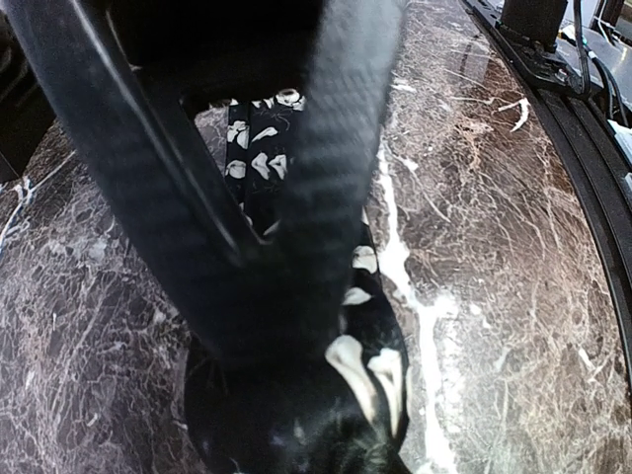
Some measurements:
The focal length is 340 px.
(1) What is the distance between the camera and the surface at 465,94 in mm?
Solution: 202
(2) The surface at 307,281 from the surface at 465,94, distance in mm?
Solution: 223
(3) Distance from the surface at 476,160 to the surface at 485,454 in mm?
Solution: 142
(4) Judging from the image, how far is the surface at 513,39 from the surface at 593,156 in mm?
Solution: 160
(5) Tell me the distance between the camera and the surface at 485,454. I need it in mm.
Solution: 87
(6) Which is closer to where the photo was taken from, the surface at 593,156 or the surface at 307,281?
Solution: surface at 307,281
